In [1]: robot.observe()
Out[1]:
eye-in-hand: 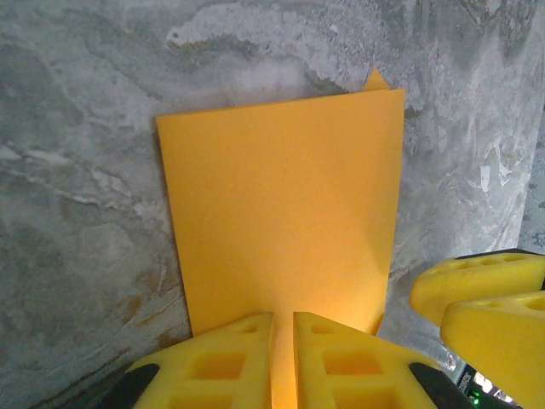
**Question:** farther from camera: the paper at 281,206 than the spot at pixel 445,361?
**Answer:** no

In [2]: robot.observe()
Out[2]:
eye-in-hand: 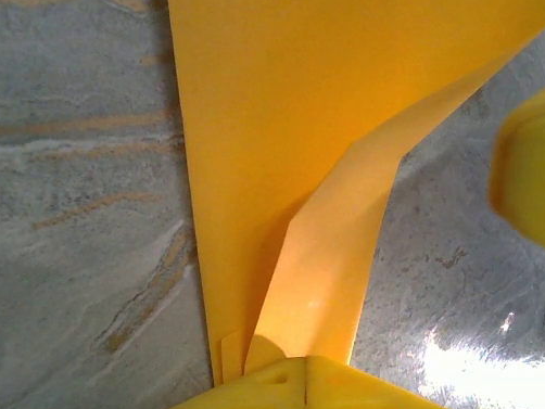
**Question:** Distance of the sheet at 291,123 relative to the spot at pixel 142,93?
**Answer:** around 28 mm

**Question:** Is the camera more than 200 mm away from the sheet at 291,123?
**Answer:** no

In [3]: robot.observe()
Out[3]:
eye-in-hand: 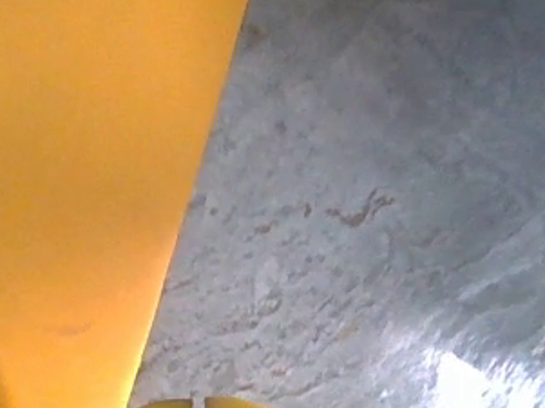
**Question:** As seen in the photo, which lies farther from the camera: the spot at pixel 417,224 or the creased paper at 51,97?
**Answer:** the spot at pixel 417,224

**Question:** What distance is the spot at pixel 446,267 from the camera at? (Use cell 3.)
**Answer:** around 148 mm

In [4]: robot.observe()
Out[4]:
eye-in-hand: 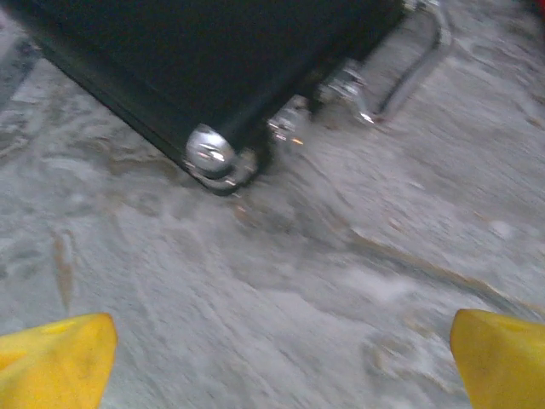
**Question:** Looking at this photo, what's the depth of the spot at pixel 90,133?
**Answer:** around 241 mm

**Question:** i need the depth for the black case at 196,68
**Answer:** around 172 mm

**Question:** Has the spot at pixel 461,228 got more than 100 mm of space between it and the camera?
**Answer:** yes

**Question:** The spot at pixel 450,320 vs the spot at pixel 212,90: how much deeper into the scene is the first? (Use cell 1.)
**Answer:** around 49 mm

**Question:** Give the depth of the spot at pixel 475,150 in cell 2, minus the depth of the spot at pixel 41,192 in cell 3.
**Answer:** 37 mm

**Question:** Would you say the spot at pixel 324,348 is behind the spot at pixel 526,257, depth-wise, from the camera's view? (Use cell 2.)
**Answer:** no

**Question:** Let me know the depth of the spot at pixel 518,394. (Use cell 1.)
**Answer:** around 102 mm

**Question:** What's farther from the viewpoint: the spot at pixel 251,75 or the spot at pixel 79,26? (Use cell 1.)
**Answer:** the spot at pixel 251,75

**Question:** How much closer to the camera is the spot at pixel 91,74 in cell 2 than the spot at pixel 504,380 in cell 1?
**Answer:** 42 mm

